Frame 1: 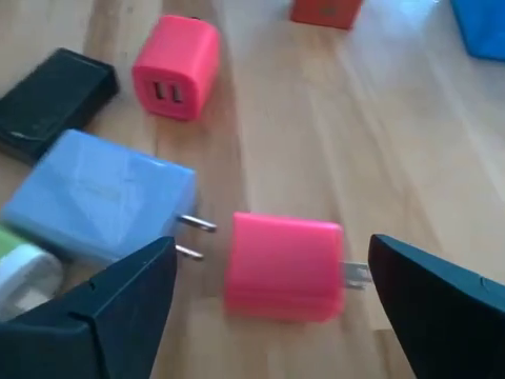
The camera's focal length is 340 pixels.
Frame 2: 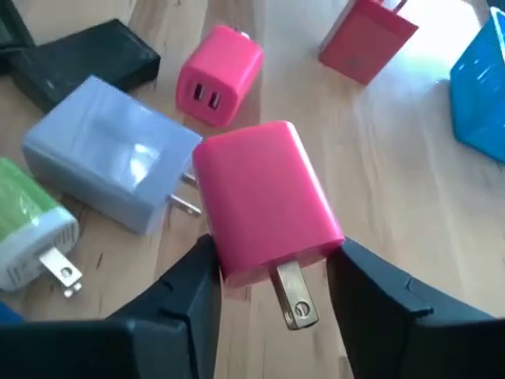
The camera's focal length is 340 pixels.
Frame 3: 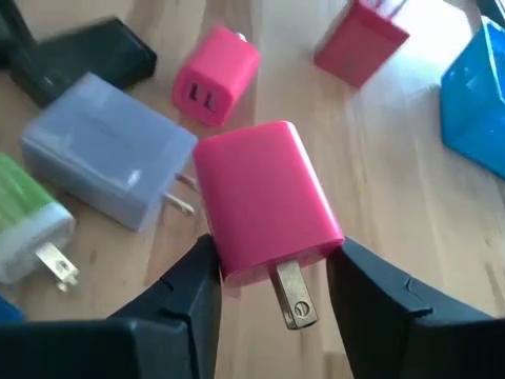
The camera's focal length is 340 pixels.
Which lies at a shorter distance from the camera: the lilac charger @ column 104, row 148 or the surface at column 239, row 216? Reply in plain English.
The surface at column 239, row 216 sits closer.
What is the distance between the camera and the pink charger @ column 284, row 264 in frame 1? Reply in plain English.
I'd say 11.8 centimeters.
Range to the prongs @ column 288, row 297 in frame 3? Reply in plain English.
8.6 centimeters from the camera.
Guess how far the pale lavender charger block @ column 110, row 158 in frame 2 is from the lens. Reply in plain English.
Roughly 13.3 centimeters from the viewpoint.
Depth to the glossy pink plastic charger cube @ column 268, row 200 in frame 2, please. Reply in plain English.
It's 9.0 centimeters away.
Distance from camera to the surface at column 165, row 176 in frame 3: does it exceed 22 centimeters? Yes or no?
No.
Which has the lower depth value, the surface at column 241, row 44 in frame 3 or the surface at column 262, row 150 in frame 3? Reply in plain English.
The surface at column 262, row 150 in frame 3, it seems.
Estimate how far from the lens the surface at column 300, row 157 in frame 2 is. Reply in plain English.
9.6 centimeters or so.
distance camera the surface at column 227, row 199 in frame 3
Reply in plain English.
9.0 centimeters or so.
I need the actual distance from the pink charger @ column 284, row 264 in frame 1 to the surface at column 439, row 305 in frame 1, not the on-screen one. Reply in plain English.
~5.3 centimeters
